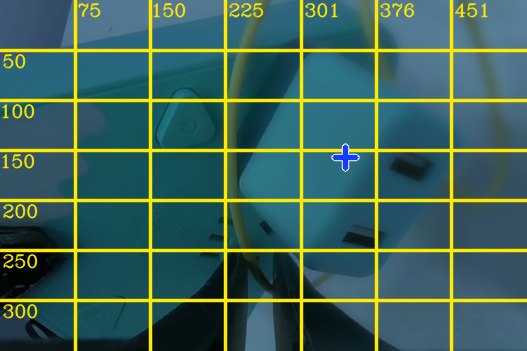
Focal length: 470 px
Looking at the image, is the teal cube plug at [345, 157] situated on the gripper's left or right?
right
